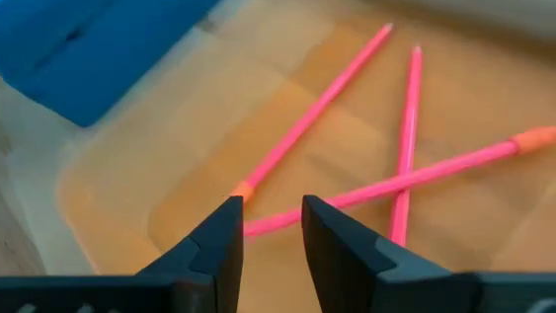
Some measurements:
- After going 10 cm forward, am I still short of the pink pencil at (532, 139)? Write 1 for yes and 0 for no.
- 0
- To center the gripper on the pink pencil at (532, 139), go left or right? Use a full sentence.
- Relative to my fingers, the pink pencil at (532, 139) is on my right.
